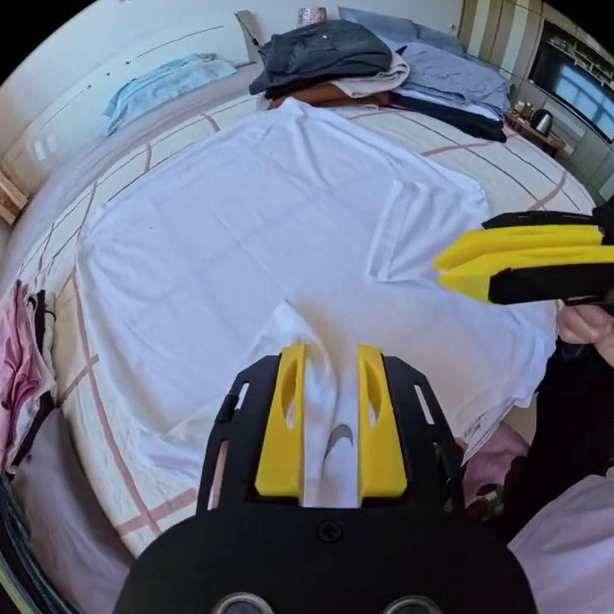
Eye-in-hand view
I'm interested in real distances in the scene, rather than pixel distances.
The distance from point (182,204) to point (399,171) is 33.1 centimeters.
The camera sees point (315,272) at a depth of 23.8 centimeters.
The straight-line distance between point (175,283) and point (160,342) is 7.2 centimeters.
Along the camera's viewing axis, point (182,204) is 32.5 centimeters out.
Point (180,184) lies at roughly 35.8 centimeters from the camera.
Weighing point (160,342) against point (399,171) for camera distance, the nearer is point (160,342).
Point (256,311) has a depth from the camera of 22.4 centimeters.
